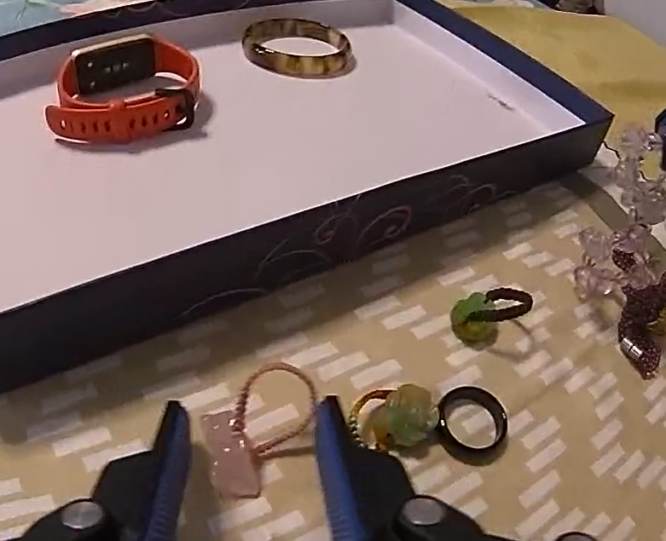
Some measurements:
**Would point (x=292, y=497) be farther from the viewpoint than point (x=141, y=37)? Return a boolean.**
False

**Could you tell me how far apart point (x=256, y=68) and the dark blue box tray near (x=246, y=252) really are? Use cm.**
About 15.9cm.

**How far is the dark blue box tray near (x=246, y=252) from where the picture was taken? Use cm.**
About 14.3cm.

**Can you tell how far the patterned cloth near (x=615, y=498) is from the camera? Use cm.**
About 13.4cm.

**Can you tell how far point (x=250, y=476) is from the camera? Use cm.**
About 12.5cm.

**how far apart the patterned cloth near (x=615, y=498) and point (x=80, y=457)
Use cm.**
About 15.6cm.

